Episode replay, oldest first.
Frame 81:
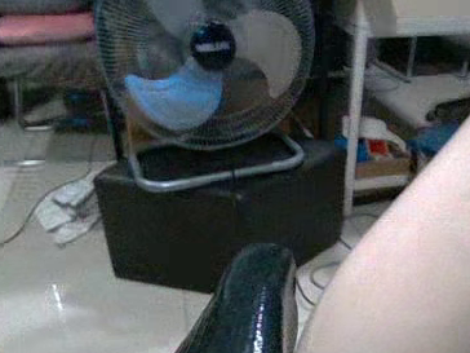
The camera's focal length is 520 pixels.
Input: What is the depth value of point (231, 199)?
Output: Approximately 1.059 m.
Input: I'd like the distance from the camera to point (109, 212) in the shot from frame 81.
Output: That's 1.177 m.
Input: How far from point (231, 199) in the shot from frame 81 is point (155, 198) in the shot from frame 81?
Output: About 0.166 m, straight-line.
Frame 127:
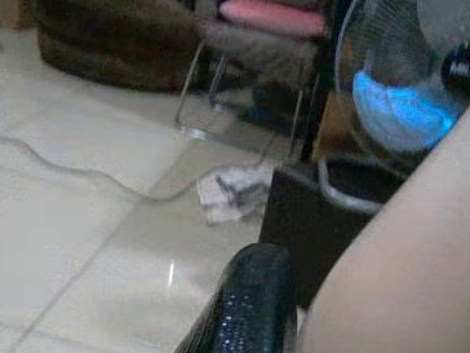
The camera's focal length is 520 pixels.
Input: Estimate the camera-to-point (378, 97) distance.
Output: It's about 0.875 m away.
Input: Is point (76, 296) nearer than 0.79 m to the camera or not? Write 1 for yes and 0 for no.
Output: 0
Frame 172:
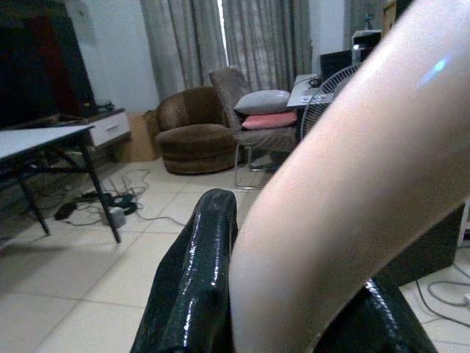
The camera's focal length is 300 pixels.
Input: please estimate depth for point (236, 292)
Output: Roughly 0.060 m from the viewpoint.
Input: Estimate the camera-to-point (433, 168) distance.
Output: I'd estimate 0.062 m.
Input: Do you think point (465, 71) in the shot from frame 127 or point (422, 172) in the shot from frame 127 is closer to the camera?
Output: Point (422, 172) in the shot from frame 127 is the nearer one.
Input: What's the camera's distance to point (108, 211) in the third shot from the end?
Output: Roughly 1.176 m.
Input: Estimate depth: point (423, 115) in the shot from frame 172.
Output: Around 0.061 m.
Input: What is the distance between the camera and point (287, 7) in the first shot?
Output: Point (287, 7) in the first shot sits about 1.022 m away.
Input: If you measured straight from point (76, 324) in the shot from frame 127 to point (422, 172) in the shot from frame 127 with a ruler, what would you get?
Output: Approximately 0.985 m.
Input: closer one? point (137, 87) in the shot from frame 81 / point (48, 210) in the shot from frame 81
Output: Point (137, 87) in the shot from frame 81 is nearer.
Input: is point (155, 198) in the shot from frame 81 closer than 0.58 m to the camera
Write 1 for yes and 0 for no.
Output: 0
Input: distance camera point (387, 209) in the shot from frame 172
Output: The depth is 0.064 m.
